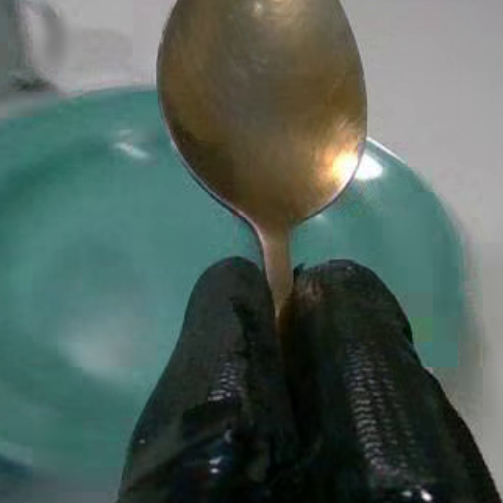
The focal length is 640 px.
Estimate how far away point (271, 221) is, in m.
0.12
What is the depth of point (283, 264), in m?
0.12
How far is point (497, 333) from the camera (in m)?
0.24
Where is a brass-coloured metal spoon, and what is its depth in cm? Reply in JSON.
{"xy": [264, 80], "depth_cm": 12.0}
